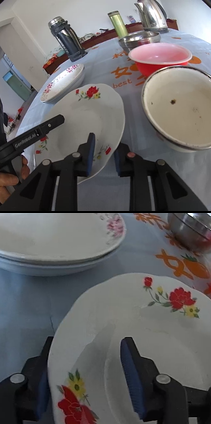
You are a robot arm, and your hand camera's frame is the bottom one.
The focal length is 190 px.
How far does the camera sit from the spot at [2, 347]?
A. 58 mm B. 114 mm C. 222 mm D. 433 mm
B.
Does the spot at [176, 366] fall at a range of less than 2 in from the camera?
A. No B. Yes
A.
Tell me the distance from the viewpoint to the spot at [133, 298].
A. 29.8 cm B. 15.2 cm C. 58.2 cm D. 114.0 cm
B.
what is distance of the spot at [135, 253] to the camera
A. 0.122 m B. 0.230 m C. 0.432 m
B.
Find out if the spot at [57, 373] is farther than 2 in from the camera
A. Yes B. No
A.
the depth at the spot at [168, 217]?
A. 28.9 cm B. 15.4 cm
A.
